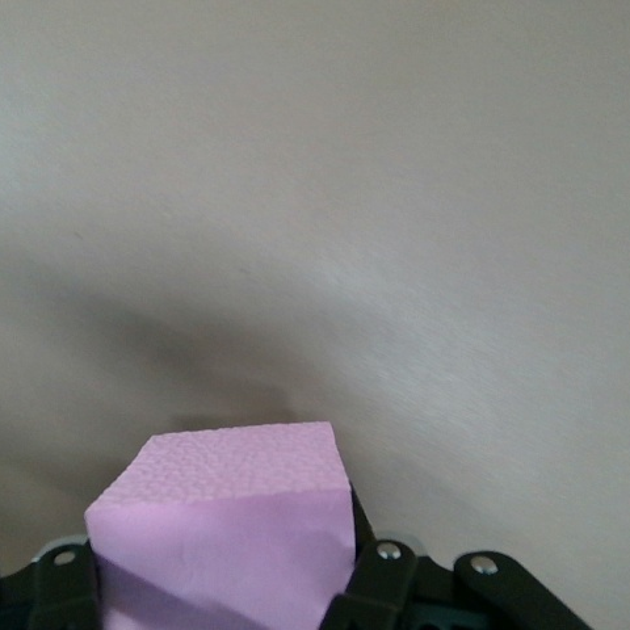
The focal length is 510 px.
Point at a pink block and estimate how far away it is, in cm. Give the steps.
Position in the image: (223, 530)
Opposite edges: (90, 536), (352, 524)
Apparent size = √((352 - 90)² + (536 - 524)²) = 262 px
True size ≈ 6.0 cm
Depth = focal length · true size / apparent size = 510 · 6.0 / 262 = 11.7 cm
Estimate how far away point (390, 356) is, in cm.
20.9
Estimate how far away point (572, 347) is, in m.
0.206
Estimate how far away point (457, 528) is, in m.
0.205
